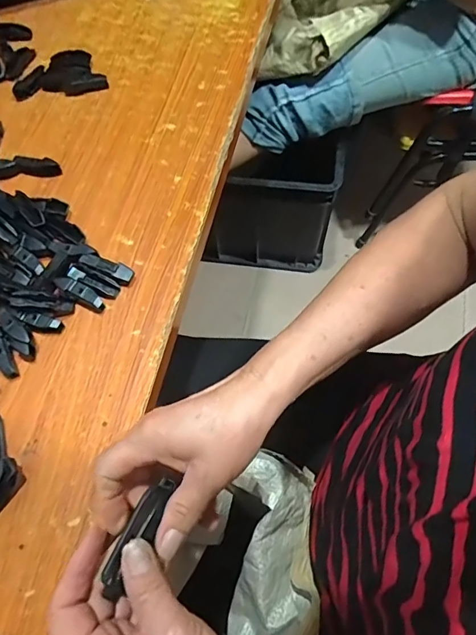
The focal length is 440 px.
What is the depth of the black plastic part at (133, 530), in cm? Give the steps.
Edges: (171, 478), (104, 598)
Real span ≈ 8.9 cm
Span in pixels = √((171 − 104)² + (598 − 478)²) = 137 px
Distance = focal length × real span / span in pixels = 440 × 8.9 / 137 = 28.6 cm
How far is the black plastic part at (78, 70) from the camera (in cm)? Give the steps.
Edges: (41, 83), (108, 83)
Real span ≈ 8.3 cm
Span in pixels = 108 − 41 = 67 px
Distance = focal length × real span / span in pixels = 440 × 8.3 / 67 = 54.5 cm
